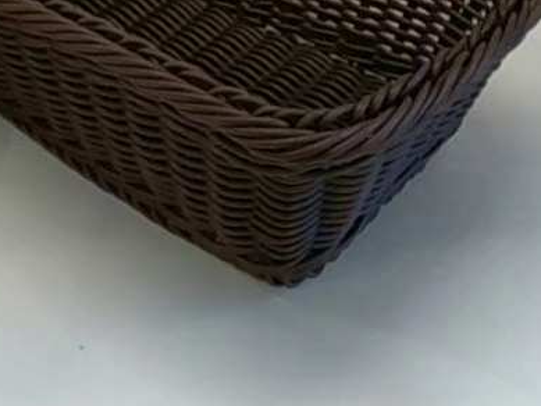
The image puts the surface at column 264, row 153 at a depth of 276mm.
Comparing the surface at column 373, row 67 with the surface at column 167, row 128, the nearer to the camera is the surface at column 167, row 128.
Of the surface at column 15, row 135 and the surface at column 79, row 371, the camera is closer to the surface at column 79, row 371.
